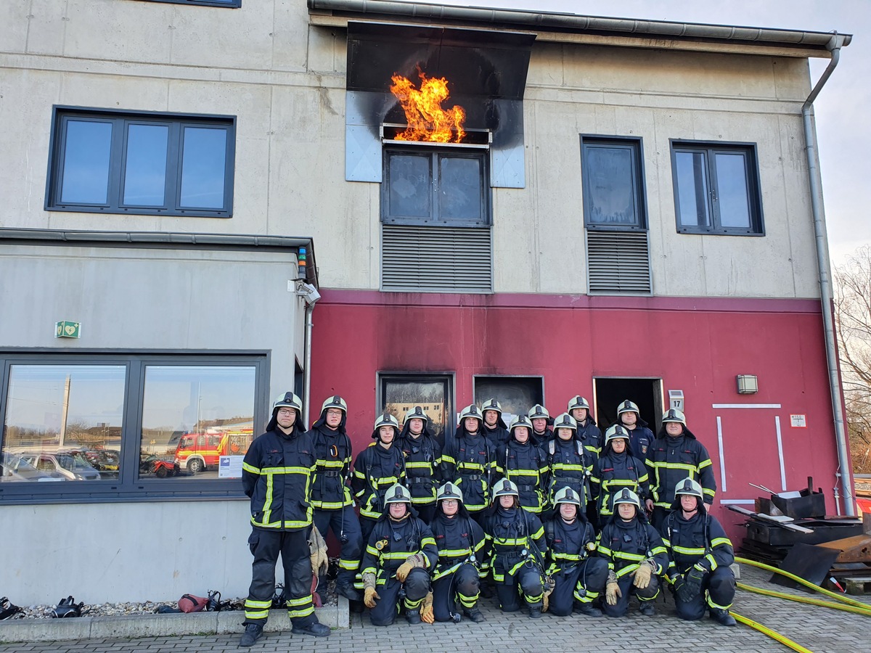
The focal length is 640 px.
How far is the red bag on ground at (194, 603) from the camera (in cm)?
615.6
